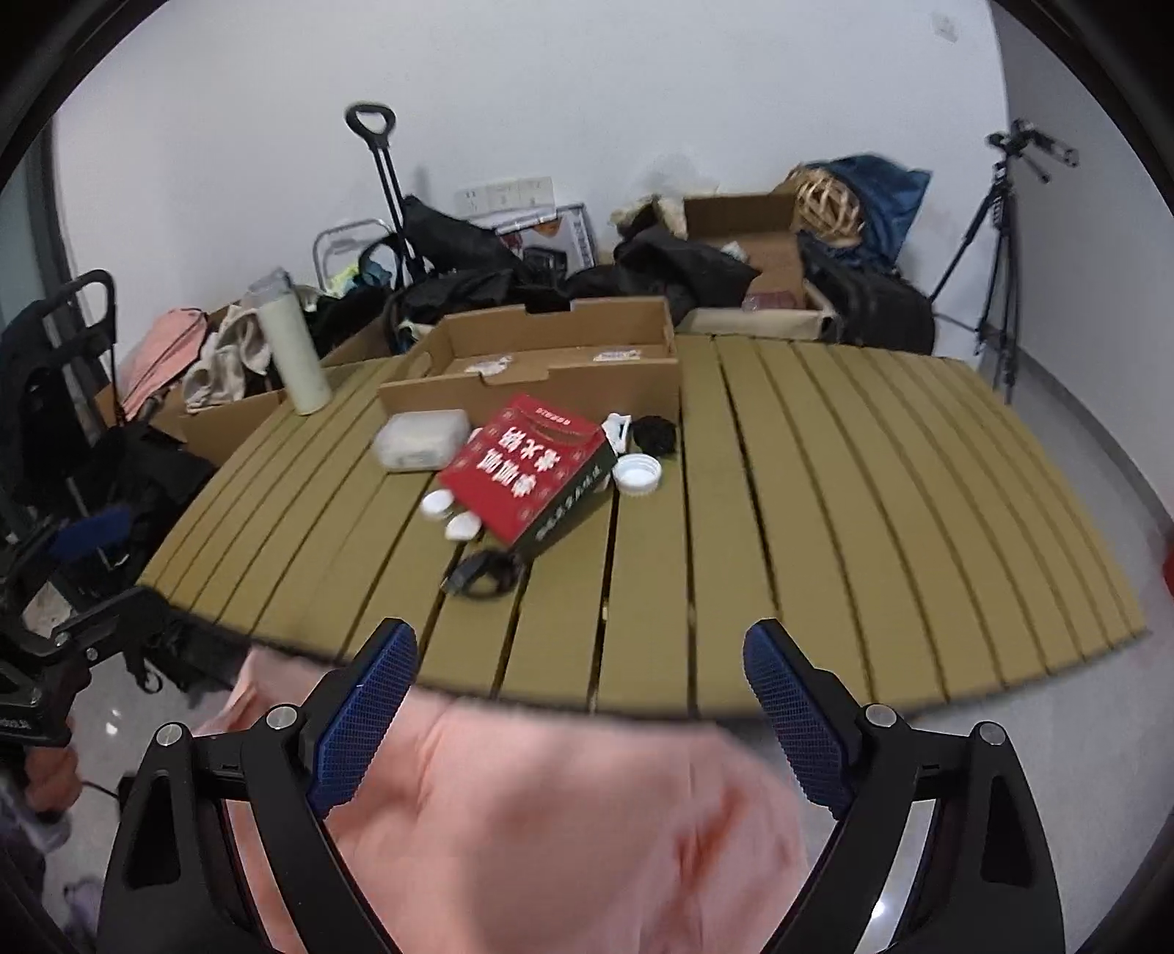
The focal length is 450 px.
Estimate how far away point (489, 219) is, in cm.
97.4
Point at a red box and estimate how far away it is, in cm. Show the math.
Position in the image: (536, 465)
Edges: (483, 521), (579, 418)
Span in pixels = sqrt((579 - 483)**2 + (521 - 418)**2) = 141 px
Real span ~ 10.6 cm
Depth = focal length * real span / span in pixels = 450 * 10.6 / 141 = 33.8 cm
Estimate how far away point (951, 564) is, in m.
0.27
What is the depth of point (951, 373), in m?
0.49
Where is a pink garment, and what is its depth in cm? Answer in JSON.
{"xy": [495, 829], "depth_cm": 18.9}
